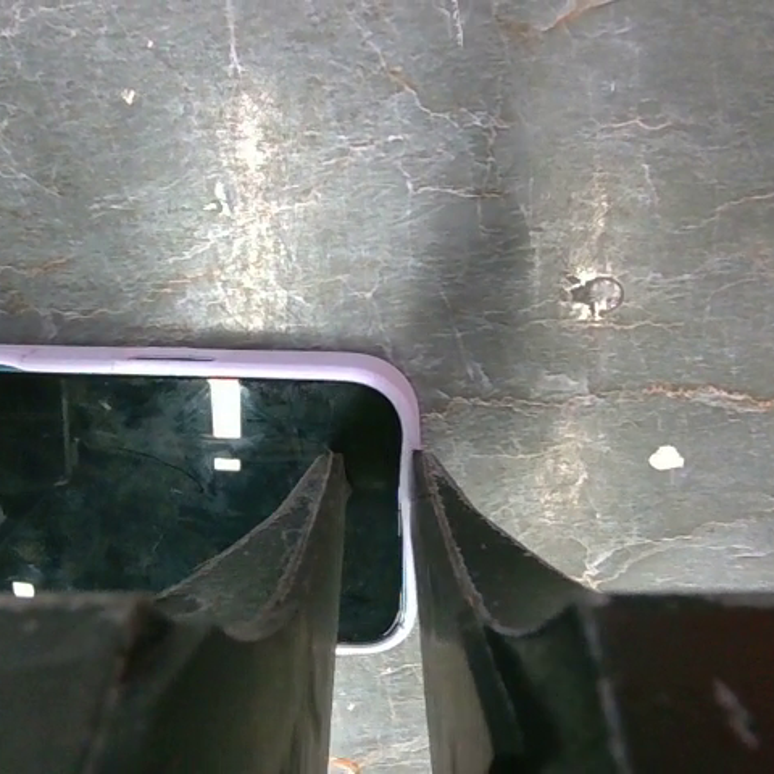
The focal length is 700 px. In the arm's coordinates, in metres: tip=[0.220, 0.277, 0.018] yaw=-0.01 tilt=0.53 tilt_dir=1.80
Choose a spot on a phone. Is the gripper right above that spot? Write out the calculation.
Phone: at (83, 466)
Going straight down, the gripper lands at: (378, 464)
Offset right in the image ≈ -0.070 m
Offset up in the image ≈ -0.005 m
Image right, in the arm's axes = (cos(yaw), sin(yaw)) = (cos(-0.01), sin(-0.01)) = (1.000, -0.010)
Image up, in the arm's axes = (-sin(yaw), cos(yaw)) = (0.010, 1.000)
Move = offset right * image right + offset up * image up = -0.070 * (1.000, -0.010) + (-0.005) * (0.010, 1.000) = (-0.070, -0.004) m
Goal = tip + move = (0.220, 0.277) + (-0.070, -0.004) = (0.150, 0.273) m
Distance to move = sqrt((-0.070)^2 + (-0.004)^2) = 0.070 m
Lined up (within 0.02 m)? 0.070 >= 0.02, so no
